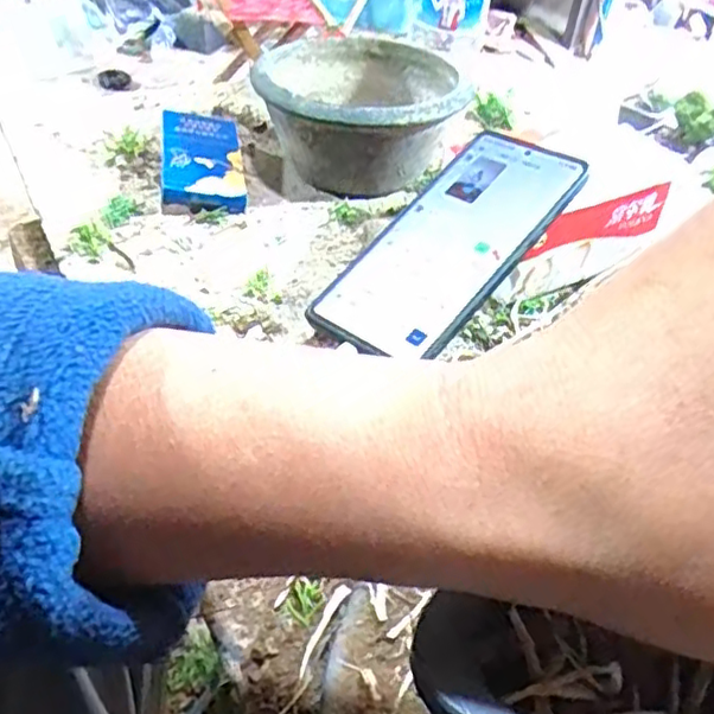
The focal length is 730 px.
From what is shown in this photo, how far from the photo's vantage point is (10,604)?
136 millimetres

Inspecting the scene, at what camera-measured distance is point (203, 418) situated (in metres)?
0.137

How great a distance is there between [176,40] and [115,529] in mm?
2135

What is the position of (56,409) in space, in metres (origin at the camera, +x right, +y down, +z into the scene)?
(-0.055, 0.010, 0.133)

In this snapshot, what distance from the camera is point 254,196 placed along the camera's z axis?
0.511 m

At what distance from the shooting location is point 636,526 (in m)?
0.112

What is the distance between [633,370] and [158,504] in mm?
88

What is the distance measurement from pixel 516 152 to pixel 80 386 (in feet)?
1.124

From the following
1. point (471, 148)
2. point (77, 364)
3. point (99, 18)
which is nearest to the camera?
point (77, 364)

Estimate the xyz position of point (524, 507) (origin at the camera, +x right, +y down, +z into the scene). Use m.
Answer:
(0.028, 0.025, 0.120)

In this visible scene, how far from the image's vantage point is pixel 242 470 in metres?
0.132

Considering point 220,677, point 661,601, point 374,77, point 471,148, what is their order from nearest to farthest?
1. point 661,601
2. point 471,148
3. point 374,77
4. point 220,677

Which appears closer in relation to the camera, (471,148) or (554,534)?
(554,534)

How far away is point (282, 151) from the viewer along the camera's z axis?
1.843 feet

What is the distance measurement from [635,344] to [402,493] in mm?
46

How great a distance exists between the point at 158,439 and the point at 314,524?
34mm

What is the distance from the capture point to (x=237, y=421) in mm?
135

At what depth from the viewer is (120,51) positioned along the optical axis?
1.914 m

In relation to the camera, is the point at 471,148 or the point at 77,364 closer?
the point at 77,364

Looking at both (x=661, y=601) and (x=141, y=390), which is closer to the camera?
(x=661, y=601)

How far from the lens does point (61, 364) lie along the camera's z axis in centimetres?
13.7

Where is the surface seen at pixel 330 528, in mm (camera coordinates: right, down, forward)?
(-5, 30, 128)

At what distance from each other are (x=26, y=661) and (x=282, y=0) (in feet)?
5.374
